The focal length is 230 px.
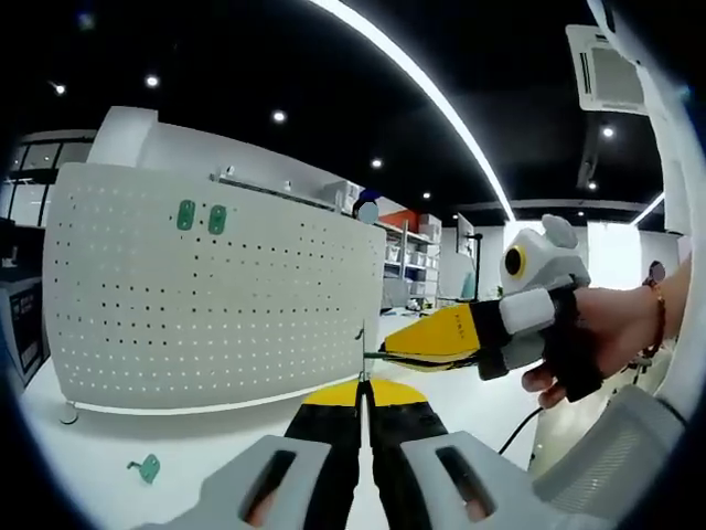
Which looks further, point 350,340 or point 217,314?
point 350,340

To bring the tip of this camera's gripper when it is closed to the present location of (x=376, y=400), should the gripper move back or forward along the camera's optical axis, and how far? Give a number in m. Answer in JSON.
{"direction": "back", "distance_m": 0.043}

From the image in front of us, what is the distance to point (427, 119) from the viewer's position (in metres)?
2.423

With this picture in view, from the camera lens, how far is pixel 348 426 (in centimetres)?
6.5

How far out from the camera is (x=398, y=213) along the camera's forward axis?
459.0 centimetres

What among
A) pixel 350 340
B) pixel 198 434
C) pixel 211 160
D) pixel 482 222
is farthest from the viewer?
pixel 482 222

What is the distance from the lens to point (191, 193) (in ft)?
0.867

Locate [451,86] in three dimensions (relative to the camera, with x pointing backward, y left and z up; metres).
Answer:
(-1.778, -1.005, 1.977)

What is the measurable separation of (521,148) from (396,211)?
2791 millimetres

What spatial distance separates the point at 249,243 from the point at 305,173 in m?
3.139

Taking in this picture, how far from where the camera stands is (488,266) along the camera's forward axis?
4.958m

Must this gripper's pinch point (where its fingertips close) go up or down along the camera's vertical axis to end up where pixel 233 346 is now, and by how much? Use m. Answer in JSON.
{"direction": "down", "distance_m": 0.071}

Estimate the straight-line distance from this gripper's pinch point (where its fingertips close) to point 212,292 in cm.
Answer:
28.0

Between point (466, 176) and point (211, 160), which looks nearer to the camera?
point (211, 160)

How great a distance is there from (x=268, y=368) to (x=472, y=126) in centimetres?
332.7

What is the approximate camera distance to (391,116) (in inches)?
96.45

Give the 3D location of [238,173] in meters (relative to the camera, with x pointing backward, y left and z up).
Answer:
(-2.416, 1.463, 1.184)

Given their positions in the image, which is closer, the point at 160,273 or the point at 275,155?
the point at 160,273

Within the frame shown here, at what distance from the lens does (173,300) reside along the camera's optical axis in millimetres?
256

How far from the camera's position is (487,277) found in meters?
4.910

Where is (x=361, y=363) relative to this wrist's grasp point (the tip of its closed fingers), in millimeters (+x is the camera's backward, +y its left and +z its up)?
(-421, -10, -179)

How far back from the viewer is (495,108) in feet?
6.250

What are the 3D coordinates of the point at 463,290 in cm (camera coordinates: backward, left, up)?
(-197.4, -96.3, -18.4)

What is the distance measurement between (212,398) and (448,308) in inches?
15.38

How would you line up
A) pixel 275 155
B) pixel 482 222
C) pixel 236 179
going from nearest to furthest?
1. pixel 236 179
2. pixel 275 155
3. pixel 482 222

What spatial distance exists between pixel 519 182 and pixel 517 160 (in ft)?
2.729

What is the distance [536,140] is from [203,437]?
155.91 inches
